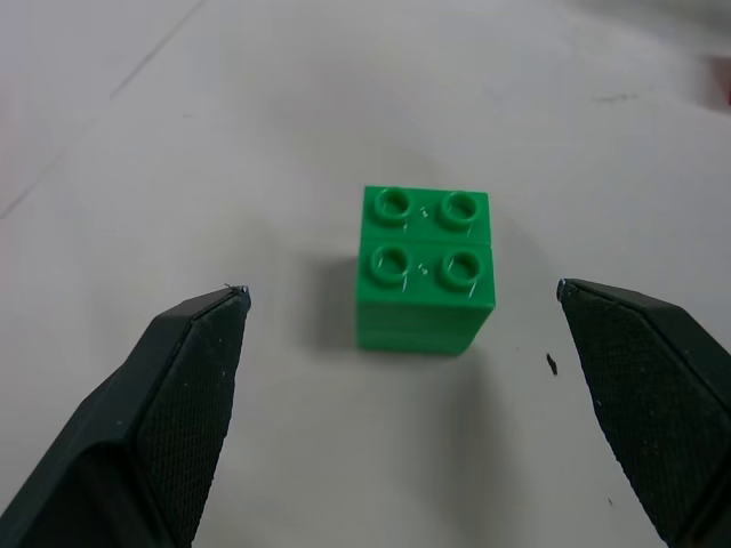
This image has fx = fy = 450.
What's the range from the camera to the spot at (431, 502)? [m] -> Maybe 0.114m.
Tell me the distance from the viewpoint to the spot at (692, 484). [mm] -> Somewhere near 61mm.
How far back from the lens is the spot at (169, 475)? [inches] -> About 2.4in from the camera.
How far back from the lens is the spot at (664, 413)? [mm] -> That's 67mm.
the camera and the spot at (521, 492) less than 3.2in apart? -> no
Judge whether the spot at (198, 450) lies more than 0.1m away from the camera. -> no
